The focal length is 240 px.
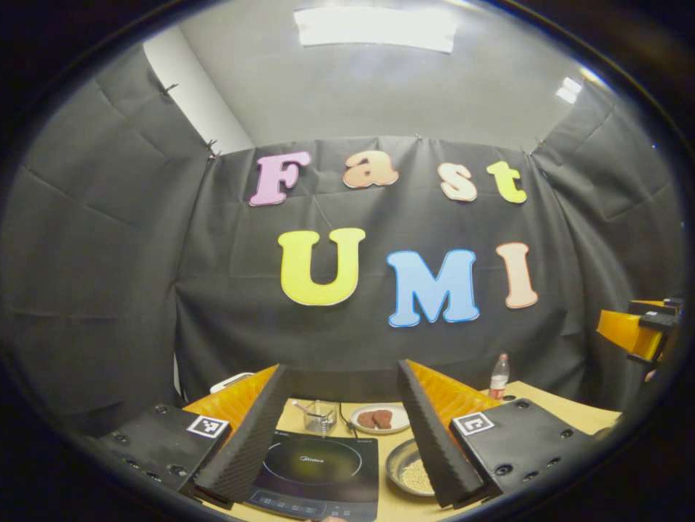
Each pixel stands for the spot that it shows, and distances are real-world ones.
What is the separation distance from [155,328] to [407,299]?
3.457 ft

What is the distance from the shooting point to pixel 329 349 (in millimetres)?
820

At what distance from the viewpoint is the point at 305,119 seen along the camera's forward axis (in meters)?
2.038

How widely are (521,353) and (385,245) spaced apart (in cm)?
83.1

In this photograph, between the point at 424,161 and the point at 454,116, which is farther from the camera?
the point at 454,116

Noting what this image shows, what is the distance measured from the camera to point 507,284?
0.823m

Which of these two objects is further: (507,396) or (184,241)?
(184,241)

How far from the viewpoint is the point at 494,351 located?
74.5cm

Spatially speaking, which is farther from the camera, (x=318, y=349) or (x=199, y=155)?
(x=199, y=155)

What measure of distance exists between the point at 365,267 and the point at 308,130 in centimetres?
219.1

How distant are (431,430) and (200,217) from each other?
49.57 inches

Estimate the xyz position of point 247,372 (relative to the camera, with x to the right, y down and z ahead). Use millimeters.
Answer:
(-418, 531, 804)

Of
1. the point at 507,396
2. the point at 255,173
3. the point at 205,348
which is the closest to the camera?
the point at 507,396

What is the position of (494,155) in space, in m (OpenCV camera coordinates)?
(0.885, -0.718, 1.047)

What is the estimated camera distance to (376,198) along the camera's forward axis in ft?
3.237

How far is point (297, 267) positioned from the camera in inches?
35.81

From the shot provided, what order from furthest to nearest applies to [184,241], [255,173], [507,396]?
[255,173], [184,241], [507,396]

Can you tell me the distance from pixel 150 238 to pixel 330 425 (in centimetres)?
106.2

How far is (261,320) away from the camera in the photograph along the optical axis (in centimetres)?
85.9

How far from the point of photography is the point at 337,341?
2.713ft

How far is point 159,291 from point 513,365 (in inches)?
61.88

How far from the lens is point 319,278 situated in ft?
2.961

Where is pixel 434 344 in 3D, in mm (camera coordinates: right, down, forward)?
(338, 362, 792)
